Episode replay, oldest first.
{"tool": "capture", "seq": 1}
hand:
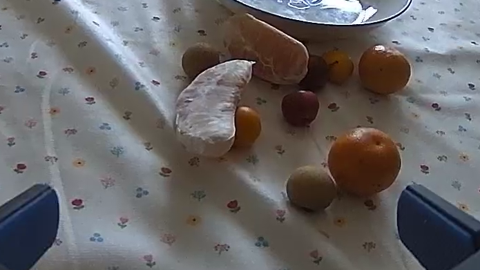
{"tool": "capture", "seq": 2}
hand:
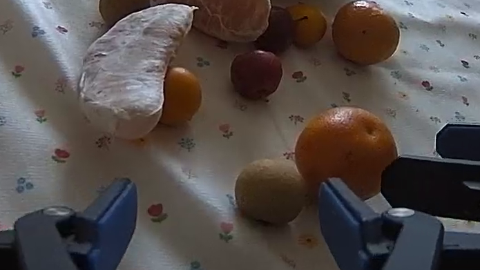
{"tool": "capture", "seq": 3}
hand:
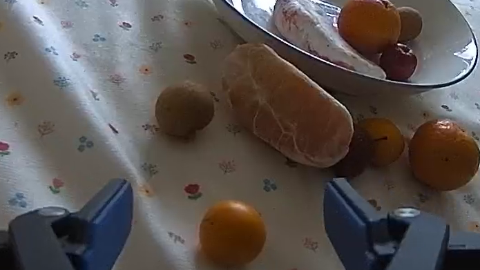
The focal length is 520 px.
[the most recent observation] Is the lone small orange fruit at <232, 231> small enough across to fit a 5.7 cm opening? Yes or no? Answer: Yes
